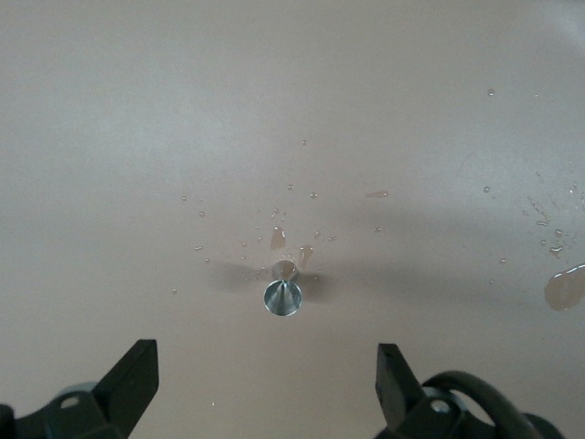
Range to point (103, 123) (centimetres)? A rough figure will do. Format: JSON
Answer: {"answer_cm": 55}
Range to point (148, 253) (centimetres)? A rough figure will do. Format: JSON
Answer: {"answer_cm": 58}
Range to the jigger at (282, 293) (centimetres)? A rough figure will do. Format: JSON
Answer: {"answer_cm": 47}
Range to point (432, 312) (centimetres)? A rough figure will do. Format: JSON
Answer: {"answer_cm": 59}
